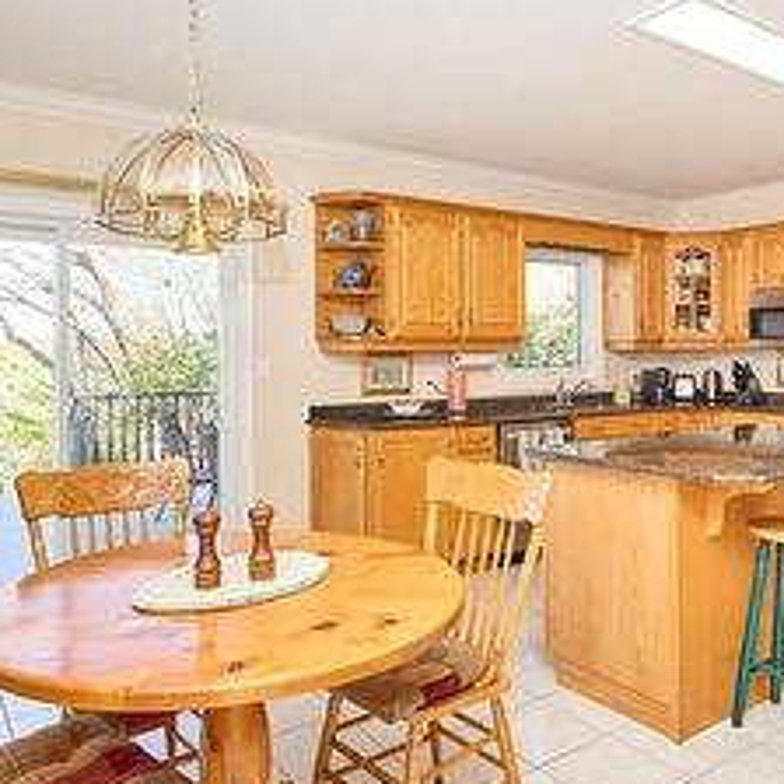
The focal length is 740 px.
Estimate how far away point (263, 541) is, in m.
1.736
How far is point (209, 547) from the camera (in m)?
1.661
